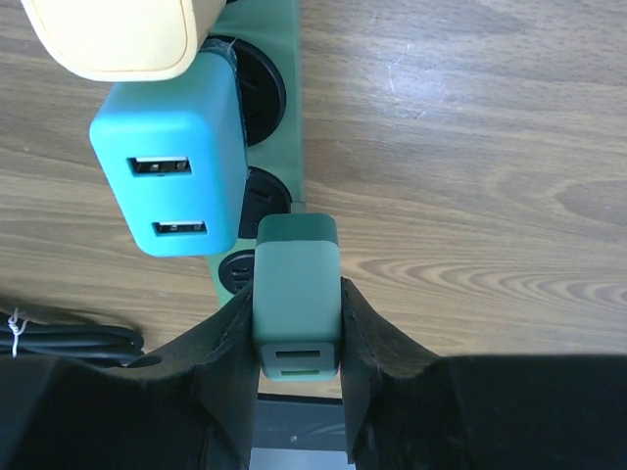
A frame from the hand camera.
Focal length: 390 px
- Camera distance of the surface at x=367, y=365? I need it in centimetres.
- Somewhere near 7.0 centimetres.
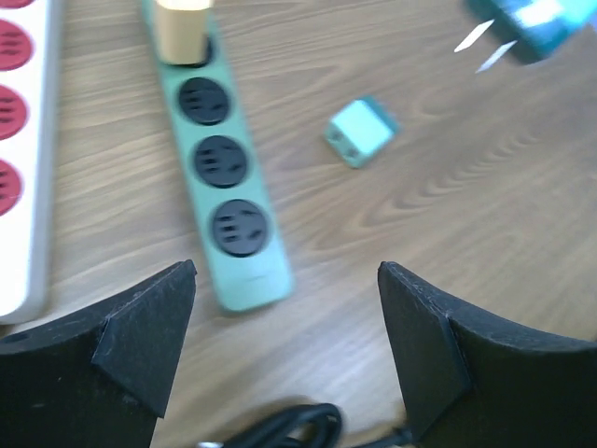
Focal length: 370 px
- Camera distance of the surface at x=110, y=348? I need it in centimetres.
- Somewhere near 8.7 centimetres.
